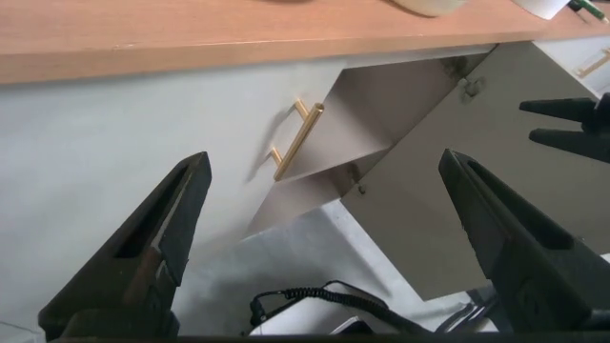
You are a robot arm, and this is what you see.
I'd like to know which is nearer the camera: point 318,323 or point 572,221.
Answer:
Point 572,221, I think.
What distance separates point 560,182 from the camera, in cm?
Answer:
It's 51.4 cm away.
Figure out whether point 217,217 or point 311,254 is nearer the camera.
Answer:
That's point 217,217.
